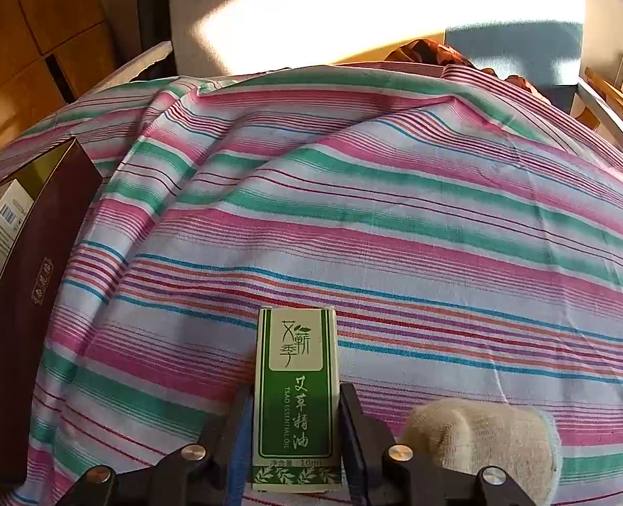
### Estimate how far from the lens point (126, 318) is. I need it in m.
0.152 m, roughly.

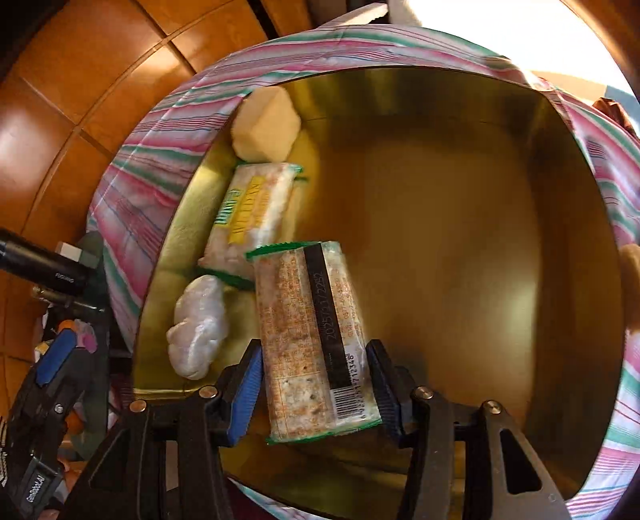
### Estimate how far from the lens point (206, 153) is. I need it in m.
0.162 m, roughly.

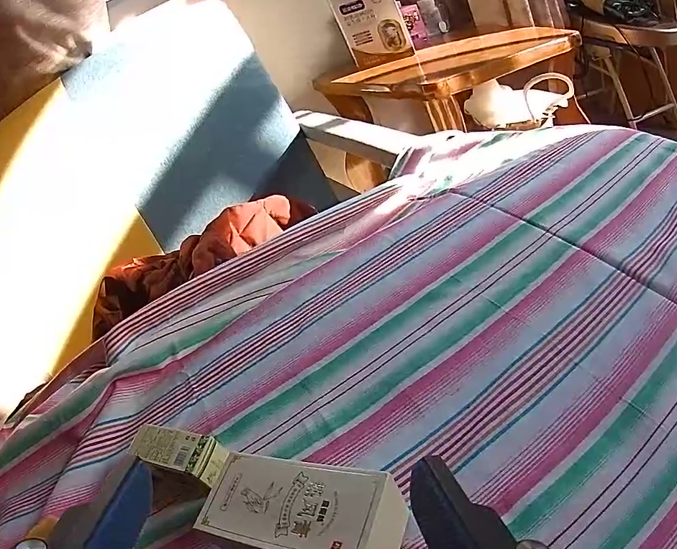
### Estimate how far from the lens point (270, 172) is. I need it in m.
0.892 m, roughly.

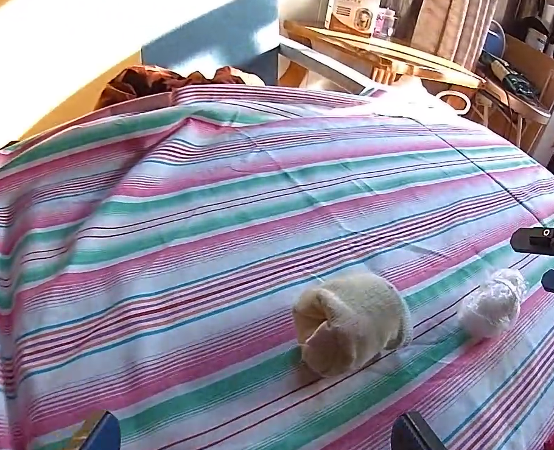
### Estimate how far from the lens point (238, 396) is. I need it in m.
0.192 m, roughly.

